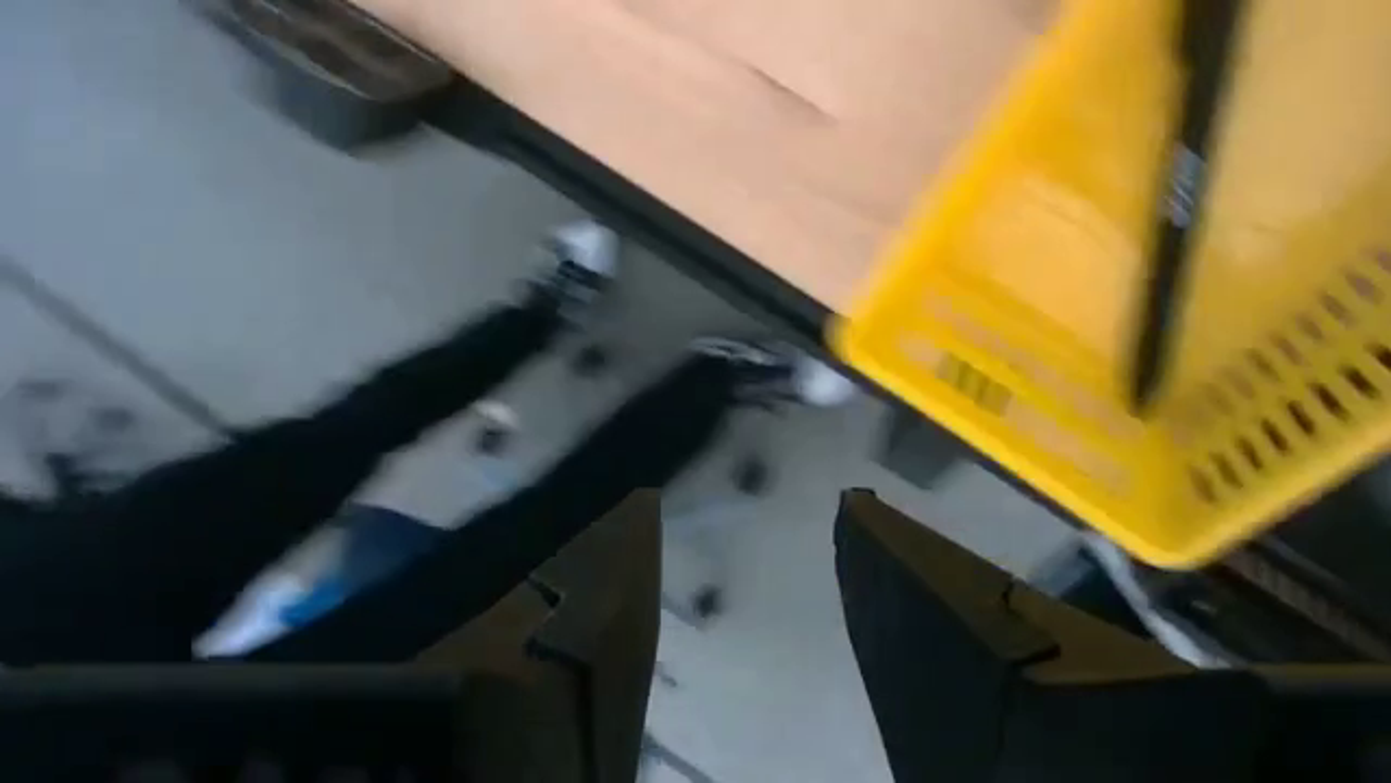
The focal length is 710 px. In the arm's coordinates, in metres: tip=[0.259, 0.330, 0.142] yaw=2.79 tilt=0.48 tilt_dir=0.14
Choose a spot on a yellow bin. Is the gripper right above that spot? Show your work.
Yellow bin: pixel (987, 327)
Spot straight below the gripper: (885, 283)
Offset right in the picture ≈ 0.027 m
Offset up in the picture ≈ -0.030 m
Picture right, in the arm's axes = (cos(yaw), sin(yaw)) = (cos(2.79), sin(2.79)) = (-0.939, 0.344)
Picture up, in the arm's axes = (-sin(yaw), cos(yaw)) = (-0.344, -0.939)
Move = offset right × picture right + offset up × picture up = 0.027 × (-0.939, 0.344) + (-0.030) × (-0.344, -0.939) = (-0.015, 0.037) m
New position = tip + move = (0.259, 0.330) + (-0.015, 0.037) = (0.244, 0.367) m
Length of the move = √((-0.015)² + 0.037²) = 0.040 m
Lined up (within 0.02 m)? 0.040 ≥ 0.02, so no
